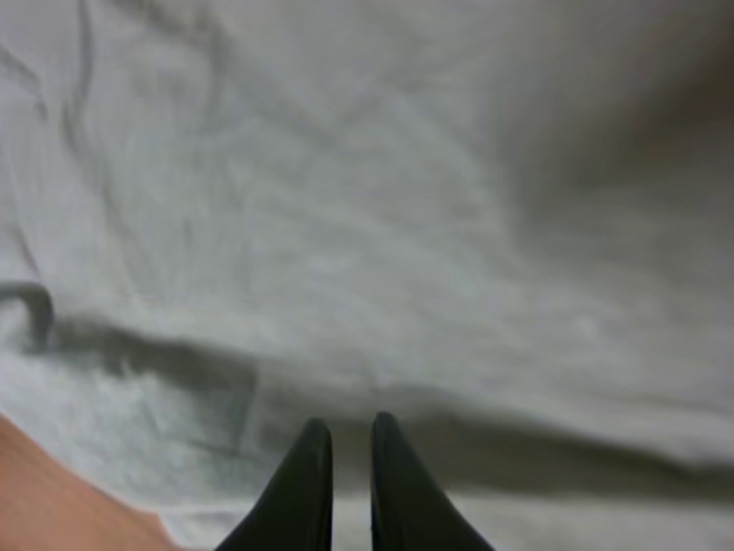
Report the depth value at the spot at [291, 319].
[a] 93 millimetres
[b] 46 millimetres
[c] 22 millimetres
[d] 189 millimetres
[d] 189 millimetres
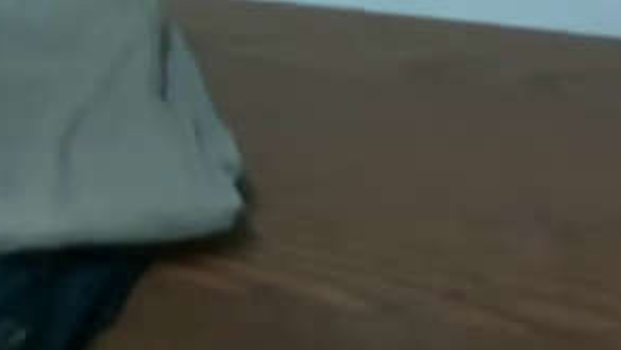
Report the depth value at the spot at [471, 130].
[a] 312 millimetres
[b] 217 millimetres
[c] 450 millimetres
[c] 450 millimetres
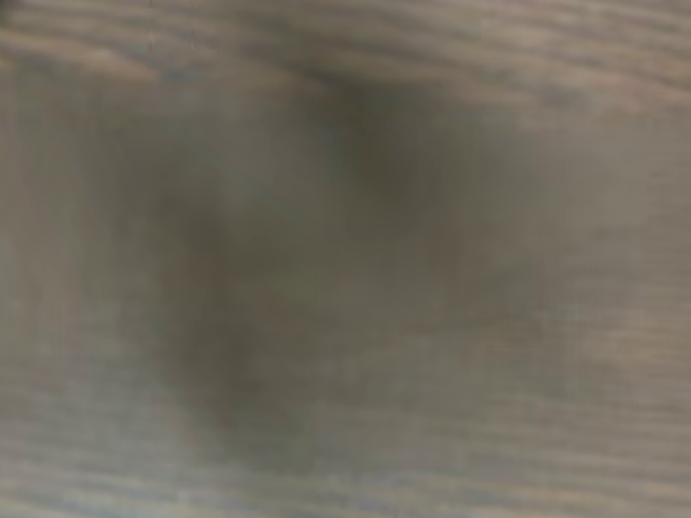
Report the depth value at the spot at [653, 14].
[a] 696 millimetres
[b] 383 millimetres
[b] 383 millimetres
